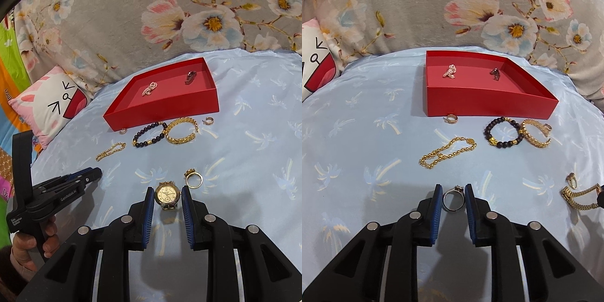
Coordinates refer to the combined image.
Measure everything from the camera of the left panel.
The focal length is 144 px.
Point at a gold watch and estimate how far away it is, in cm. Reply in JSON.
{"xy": [167, 195], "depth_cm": 11.8}
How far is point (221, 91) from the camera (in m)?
0.284
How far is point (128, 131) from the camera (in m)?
0.299
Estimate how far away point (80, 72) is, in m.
0.543
